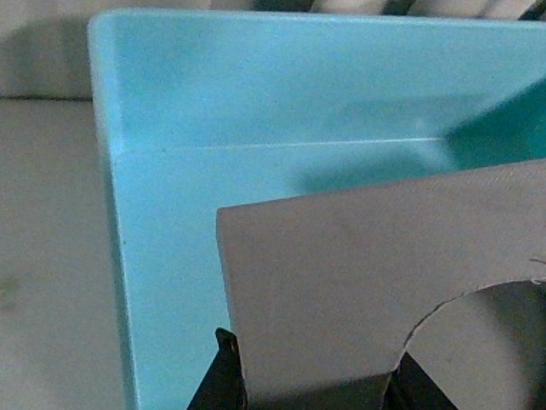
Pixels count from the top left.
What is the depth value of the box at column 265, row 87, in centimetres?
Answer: 31.7 centimetres
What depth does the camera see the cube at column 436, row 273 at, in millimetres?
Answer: 91 millimetres
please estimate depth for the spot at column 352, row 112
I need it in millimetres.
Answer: 356 millimetres
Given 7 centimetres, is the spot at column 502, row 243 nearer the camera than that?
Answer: No
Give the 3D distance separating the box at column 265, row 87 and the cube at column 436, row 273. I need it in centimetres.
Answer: 24.0 centimetres
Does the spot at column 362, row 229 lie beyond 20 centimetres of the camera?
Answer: No
